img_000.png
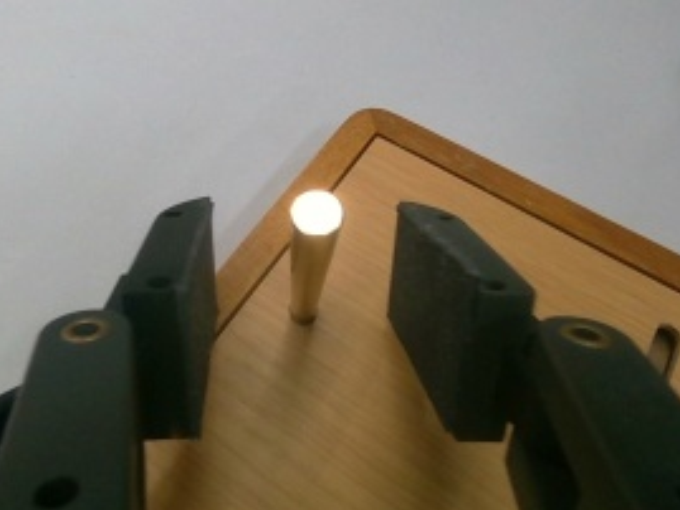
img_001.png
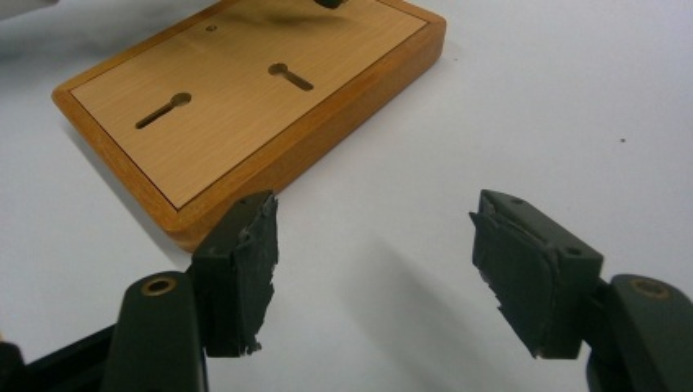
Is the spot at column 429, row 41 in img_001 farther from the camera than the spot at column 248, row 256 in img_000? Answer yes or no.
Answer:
yes
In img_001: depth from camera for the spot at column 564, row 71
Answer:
0.194 m
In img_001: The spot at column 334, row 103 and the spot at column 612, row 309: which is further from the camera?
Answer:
the spot at column 334, row 103
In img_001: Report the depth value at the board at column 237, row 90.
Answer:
0.167 m
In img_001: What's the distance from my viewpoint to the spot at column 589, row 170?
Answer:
0.157 m
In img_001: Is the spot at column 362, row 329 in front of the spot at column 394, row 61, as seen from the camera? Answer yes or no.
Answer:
yes
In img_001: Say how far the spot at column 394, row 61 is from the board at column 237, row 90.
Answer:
0.076 m
